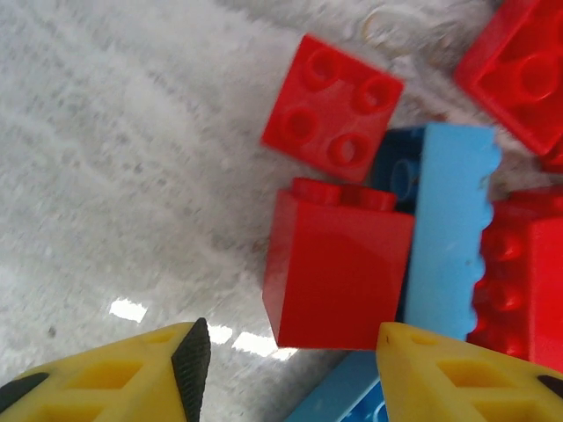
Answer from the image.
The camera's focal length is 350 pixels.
Moving right, would the square red plastic brick @ (511,70) be retreating from the gripper? Reply YES or NO. Answer: YES
Picture the gripper moving 0.066 meters forward the way it points: would its fingertips end up past the square red plastic brick @ (511,70)? Reply YES or NO. Answer: YES
quick one: does the blue brick @ (436,166) move right or left to get to the red lego @ (335,105)? Answer: left
Which way does the square red plastic brick @ (511,70) have to go in the picture to reach the blue brick @ (436,166)? Up or down? Answer: down
